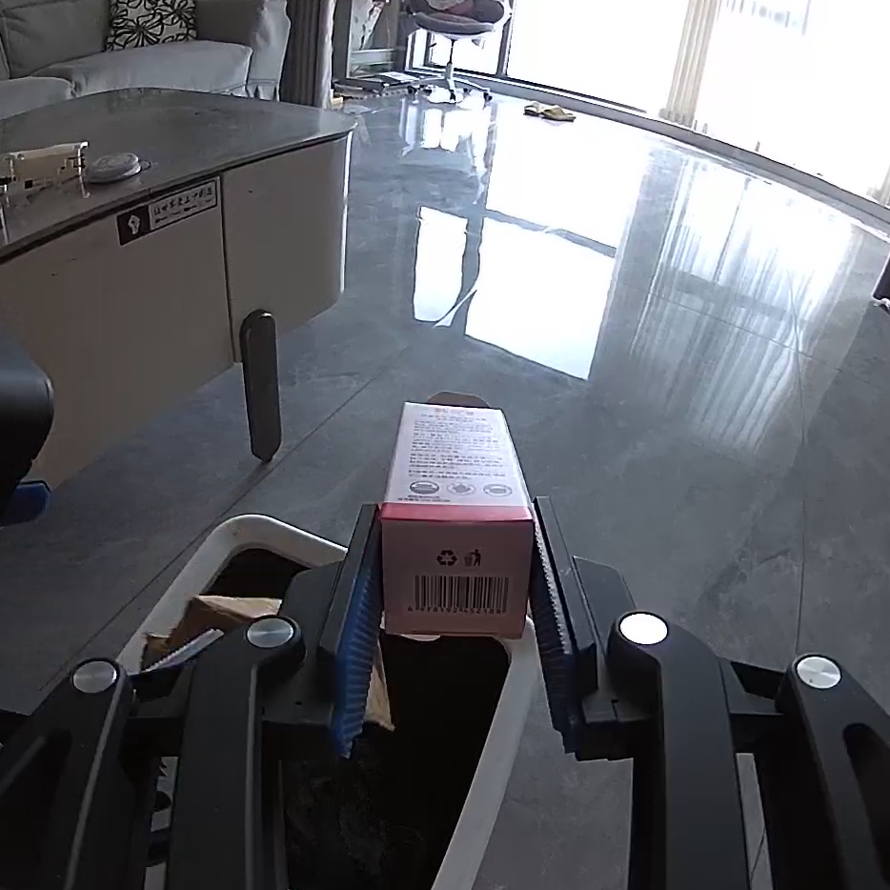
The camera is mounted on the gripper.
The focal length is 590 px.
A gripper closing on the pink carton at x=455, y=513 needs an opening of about 2.7 cm.
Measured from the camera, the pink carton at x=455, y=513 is 10.2 cm away.
